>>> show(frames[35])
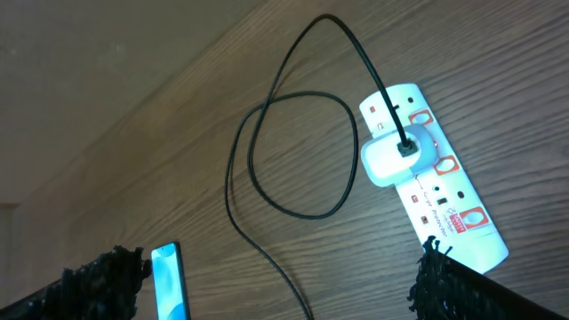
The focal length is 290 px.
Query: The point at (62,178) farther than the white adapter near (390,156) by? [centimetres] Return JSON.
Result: {"value_cm": 52.6}
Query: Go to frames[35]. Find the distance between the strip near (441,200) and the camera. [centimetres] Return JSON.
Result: {"value_cm": 28.1}
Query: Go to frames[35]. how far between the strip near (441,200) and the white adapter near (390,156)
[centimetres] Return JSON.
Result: {"value_cm": 6.6}
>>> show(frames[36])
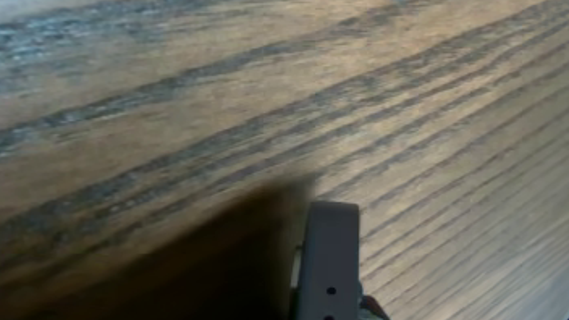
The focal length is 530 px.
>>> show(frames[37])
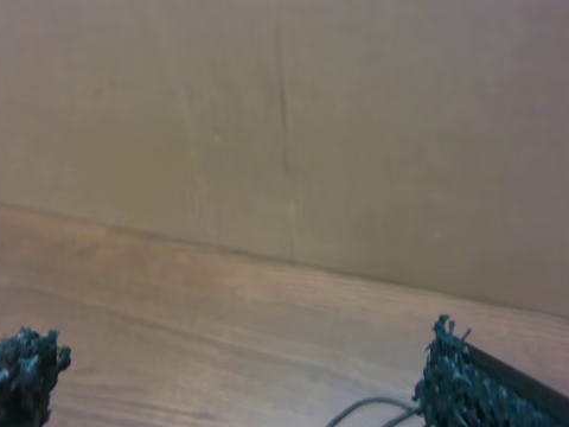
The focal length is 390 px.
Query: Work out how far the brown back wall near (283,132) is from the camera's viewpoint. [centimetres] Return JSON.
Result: {"value_cm": 47.9}
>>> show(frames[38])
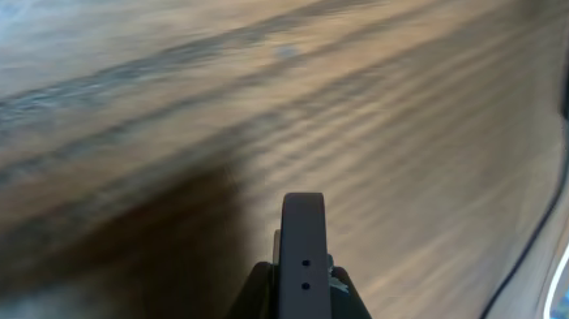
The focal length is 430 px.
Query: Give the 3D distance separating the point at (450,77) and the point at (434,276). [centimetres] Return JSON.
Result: {"value_cm": 11.8}
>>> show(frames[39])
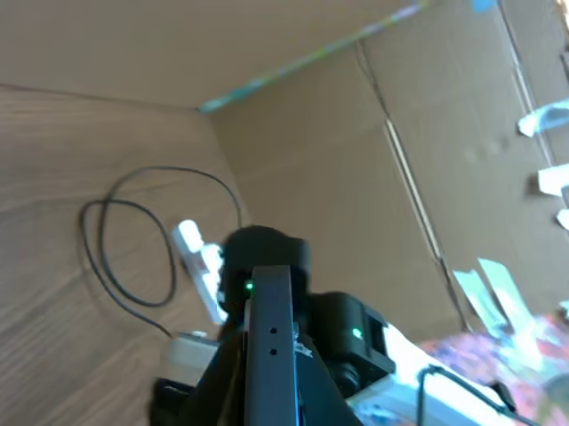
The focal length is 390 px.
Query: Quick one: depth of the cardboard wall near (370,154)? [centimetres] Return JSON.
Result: {"value_cm": 99.3}
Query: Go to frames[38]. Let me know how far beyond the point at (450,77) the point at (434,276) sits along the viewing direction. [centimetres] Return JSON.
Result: {"value_cm": 7.0}
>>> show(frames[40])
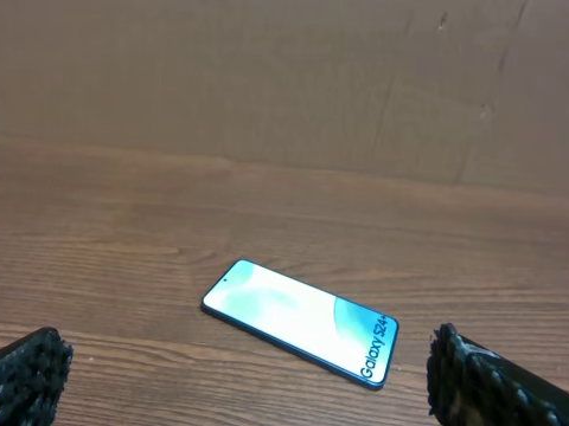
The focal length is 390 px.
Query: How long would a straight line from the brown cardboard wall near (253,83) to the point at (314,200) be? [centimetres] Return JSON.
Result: {"value_cm": 19.9}
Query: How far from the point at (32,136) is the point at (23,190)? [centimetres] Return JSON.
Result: {"value_cm": 18.9}
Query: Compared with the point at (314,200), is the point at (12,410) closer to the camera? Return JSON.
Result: {"value": true}
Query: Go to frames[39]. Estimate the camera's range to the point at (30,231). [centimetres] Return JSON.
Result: {"value_cm": 44.5}
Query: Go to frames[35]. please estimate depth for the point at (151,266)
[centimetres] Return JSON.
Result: {"value_cm": 53.9}
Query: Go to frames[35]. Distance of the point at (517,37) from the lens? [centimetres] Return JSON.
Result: {"value_cm": 28.7}
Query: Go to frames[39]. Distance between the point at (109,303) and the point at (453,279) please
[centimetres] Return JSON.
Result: {"value_cm": 83.5}
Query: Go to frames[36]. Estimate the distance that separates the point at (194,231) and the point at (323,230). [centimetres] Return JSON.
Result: {"value_cm": 1.9}
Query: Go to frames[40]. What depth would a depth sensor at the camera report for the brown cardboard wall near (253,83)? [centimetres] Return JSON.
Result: {"value_cm": 56.6}
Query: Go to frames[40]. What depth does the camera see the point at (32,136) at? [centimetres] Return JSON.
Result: {"value_cm": 59.7}
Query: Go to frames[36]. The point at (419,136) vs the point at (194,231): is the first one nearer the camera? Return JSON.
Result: {"value": false}
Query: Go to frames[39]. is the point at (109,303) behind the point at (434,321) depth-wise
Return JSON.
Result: {"value": false}
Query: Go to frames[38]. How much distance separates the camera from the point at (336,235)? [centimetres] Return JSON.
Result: {"value_cm": 14.3}
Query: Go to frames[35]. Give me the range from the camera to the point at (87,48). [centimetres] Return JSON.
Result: {"value_cm": 48.0}
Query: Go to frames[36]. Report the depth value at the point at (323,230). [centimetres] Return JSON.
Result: {"value_cm": 8.0}
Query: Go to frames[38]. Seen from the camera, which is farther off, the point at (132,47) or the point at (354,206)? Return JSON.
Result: {"value": "point at (354,206)"}
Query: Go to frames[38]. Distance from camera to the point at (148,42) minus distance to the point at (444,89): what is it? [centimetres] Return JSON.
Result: {"value_cm": -7.9}
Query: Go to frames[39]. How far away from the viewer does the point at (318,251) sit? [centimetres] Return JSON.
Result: {"value_cm": 107.3}
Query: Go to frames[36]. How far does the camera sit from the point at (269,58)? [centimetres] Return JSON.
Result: {"value_cm": 7.3}
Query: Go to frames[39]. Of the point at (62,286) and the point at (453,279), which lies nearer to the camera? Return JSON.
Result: {"value": "point at (62,286)"}
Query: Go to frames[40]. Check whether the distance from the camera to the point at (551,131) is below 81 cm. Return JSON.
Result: {"value": true}
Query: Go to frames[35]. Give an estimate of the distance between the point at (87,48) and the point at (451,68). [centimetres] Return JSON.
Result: {"value_cm": 54.6}
